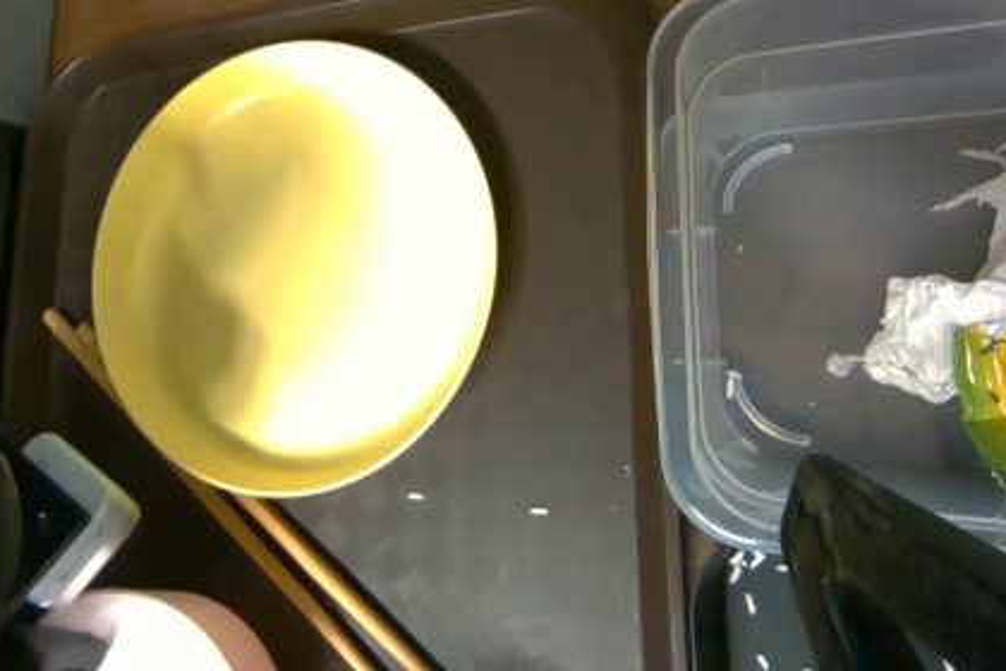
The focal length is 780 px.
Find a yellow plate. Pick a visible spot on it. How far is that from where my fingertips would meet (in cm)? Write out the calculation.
Where the fingertips would meet: at (389, 521), depth: about 9.5 cm
Yellow plate: at (298, 248), depth: about 33.4 cm
Ahead = object depth - fingertip depth = 33.4 - 9.5 = 23.9 cm
Right of the fingertips: about -4.0 cm
Down from the fingertips: about -3.0 cm
Straight-line distance = sqrt(ahead^2 + right^2 + down^2) = sqrt(23.9^2 + (-4.0)^2 + (-3.0)^2) = 24.4 cm
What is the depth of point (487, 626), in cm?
28.0
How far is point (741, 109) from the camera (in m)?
0.268
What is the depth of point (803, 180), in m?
0.263
